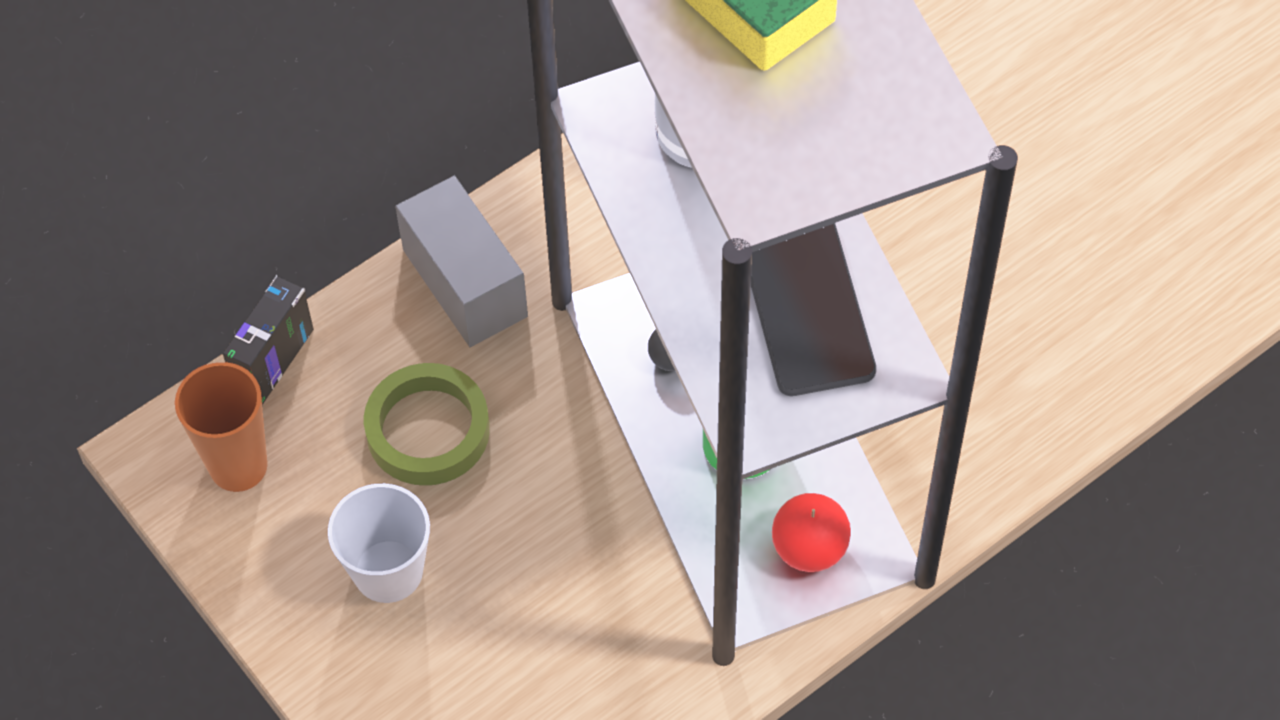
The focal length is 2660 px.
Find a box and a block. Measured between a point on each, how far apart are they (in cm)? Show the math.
Box: at (272, 334), depth ≈ 216.8 cm
Block: at (462, 261), depth ≈ 219.7 cm
Gap in the image plane ≈ 16.5 cm
Depth gap = 219.7 - 216.8 = 2.9 cm
Total distance = √(gap in the image plane² + depth gap²) = √(16.5² + 2.9²) = 16.8 cm
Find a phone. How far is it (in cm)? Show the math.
Position in the image: (811, 314)
Opposite edges: (762, 328), (857, 301)
Size in the image = √((857 - 762)² + (328 - 301)²) = 99 px
True size ≈ 7.1 cm
Depth = focal length × true size / size in the image = 2660 × 7.1 / 99 = 190.8 cm
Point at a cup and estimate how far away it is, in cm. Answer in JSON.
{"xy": [222, 412], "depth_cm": 215.4}
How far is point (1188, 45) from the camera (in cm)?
238.4
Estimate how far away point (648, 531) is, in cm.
215.0
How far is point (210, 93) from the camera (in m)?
3.13
